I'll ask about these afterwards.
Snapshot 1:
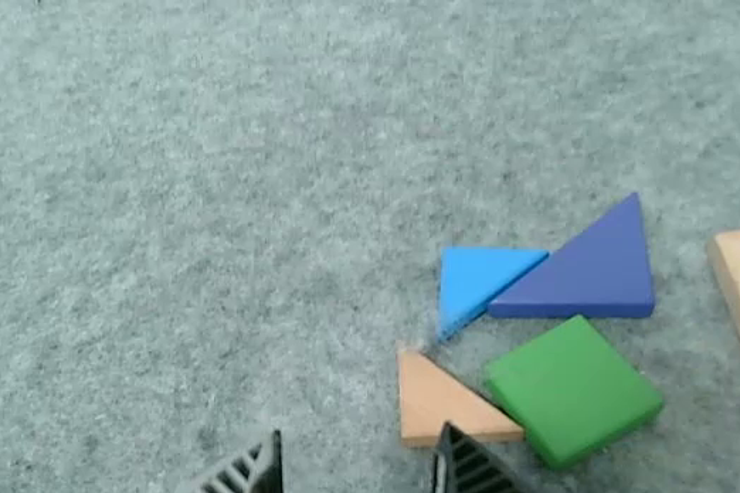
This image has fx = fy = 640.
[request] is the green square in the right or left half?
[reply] Right.
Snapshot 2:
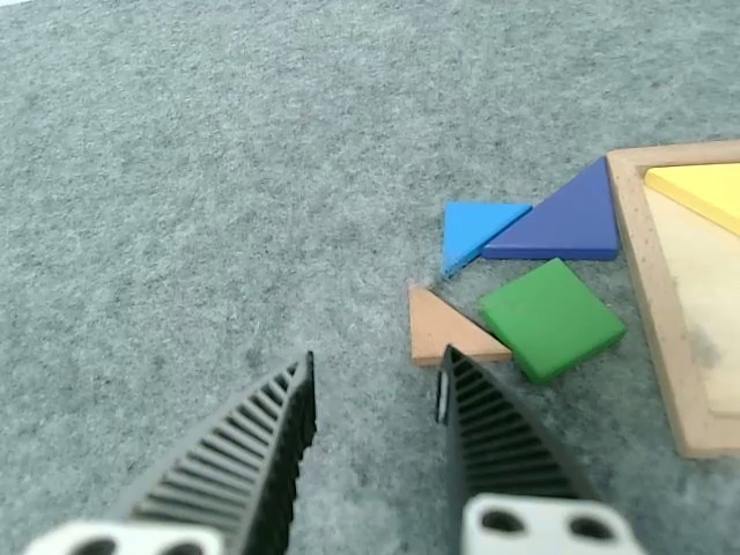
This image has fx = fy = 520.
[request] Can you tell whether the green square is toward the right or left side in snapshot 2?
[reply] Right.
